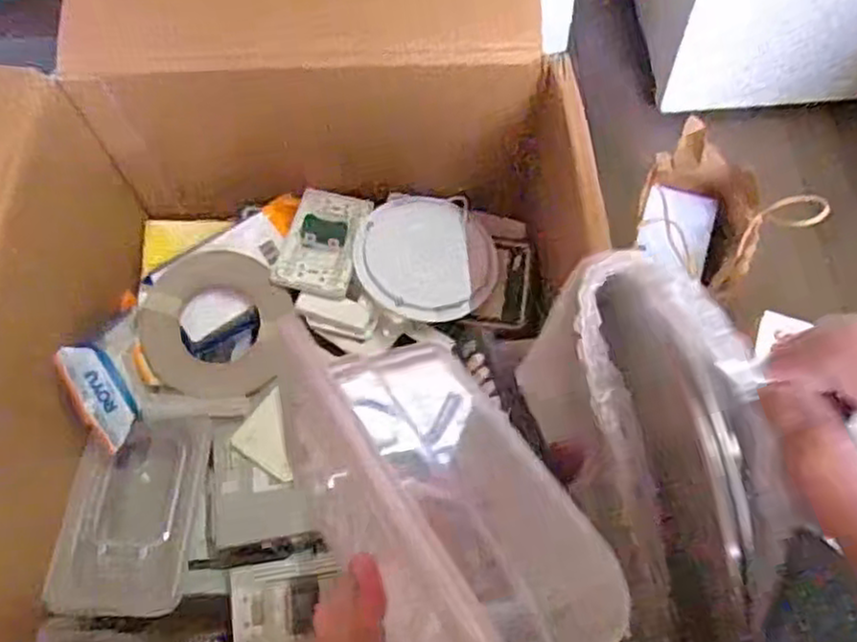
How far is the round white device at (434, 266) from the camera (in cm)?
69.1
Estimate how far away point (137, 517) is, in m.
0.586
